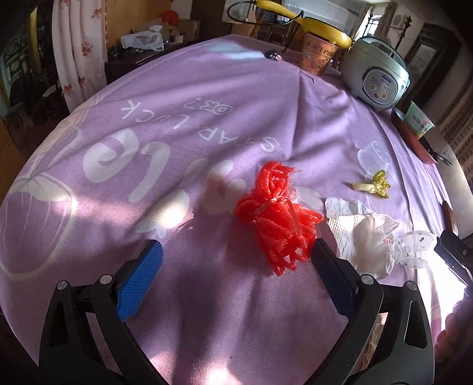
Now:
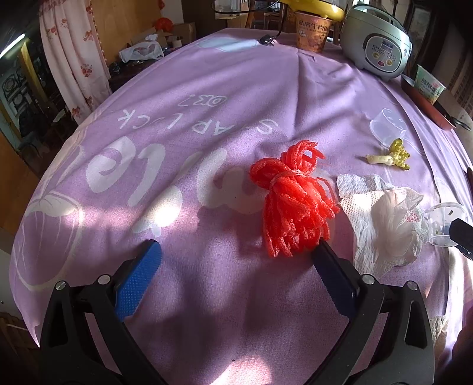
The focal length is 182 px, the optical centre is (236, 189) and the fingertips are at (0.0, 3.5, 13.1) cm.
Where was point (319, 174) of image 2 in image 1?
[311, 195]
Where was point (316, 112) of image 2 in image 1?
[312, 135]
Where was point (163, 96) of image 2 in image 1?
[169, 94]
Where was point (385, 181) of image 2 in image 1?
[366, 207]
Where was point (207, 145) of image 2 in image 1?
[212, 153]
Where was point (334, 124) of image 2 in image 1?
[327, 150]
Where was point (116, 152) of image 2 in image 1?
[118, 143]
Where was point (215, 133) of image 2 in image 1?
[220, 142]
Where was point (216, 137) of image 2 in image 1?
[221, 146]
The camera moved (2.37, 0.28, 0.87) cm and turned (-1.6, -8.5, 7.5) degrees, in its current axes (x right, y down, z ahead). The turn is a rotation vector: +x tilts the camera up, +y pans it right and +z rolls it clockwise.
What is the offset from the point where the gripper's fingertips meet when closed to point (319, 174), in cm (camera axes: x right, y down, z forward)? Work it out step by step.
Match in image 1: (311, 195)
Lens distortion: too large to triangulate
Estimated depth ≈ 14.1 cm
Right of the camera ≈ 6.9 cm
Down from the camera ≈ -1.3 cm
Offset = (right, down, depth) - fingertips = (6.9, -1.3, 14.1) - (0.0, 3.5, 13.1) = (6.9, -4.8, 1.0) cm
Between the fingers? no
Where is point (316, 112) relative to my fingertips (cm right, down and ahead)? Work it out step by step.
Match in image 1: (312, 135)
Lens distortion: too large to triangulate
Estimated depth ≈ 18.7 cm
Right of the camera ≈ 9.4 cm
Down from the camera ≈ -9.1 cm
Offset = (right, down, depth) - fingertips = (9.4, -9.1, 18.7) - (0.0, 3.5, 13.1) = (9.4, -12.6, 5.6) cm
Between the fingers? no
